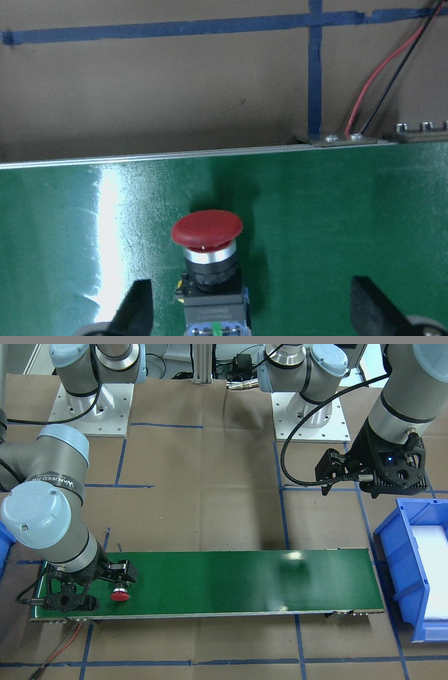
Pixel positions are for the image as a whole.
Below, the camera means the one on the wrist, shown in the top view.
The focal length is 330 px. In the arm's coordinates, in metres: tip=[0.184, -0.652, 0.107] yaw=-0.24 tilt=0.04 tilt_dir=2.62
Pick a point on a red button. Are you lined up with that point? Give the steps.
Red button: at (208, 230)
Where the gripper would land: (246, 254)
Error right in the picture: about -0.021 m
Error up in the picture: about 0.024 m
Picture right, in the arm's axes = (cos(yaw), sin(yaw)) = (cos(-0.24), sin(-0.24)) = (0.971, -0.238)
Picture up, in the arm's axes = (-sin(yaw), cos(yaw)) = (0.238, 0.971)
Move = error right * picture right + error up * picture up = -0.021 * (0.971, -0.238) + 0.024 * (0.238, 0.971) = (-0.015, 0.028) m
New position = tip + move = (0.184, -0.652) + (-0.015, 0.028) = (0.169, -0.624) m
Length of the move = sqrt((-0.015)^2 + 0.028^2) = 0.032 m
Lined up (within 0.02 m)? 0.032 >= 0.02, so no
